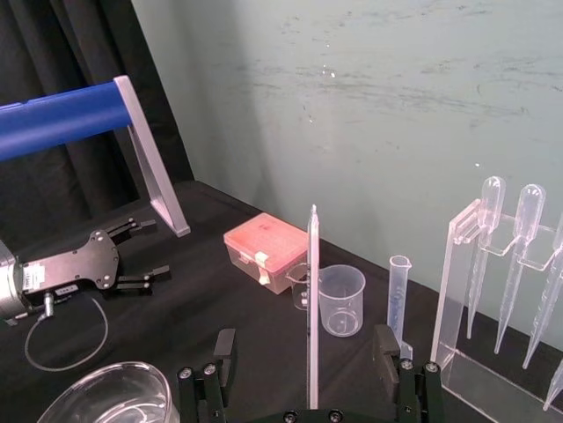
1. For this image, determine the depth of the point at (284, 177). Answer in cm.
106.2
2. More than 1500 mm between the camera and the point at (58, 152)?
No
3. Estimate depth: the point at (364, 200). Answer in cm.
84.5
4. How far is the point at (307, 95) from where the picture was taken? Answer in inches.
32.7
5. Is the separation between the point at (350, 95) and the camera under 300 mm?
No
